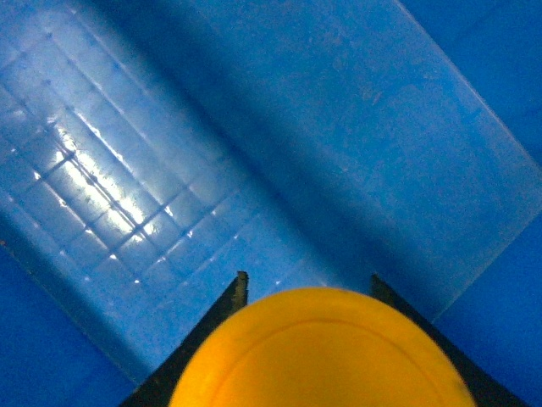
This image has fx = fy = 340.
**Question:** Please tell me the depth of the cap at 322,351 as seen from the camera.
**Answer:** approximately 64 mm

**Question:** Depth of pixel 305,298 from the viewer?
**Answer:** approximately 71 mm

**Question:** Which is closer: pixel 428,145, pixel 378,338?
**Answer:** pixel 378,338

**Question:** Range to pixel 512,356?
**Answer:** approximately 163 mm

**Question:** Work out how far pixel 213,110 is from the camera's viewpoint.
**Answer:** approximately 219 mm

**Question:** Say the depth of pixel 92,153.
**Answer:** approximately 214 mm

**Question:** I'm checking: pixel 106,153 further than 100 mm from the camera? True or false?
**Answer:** true

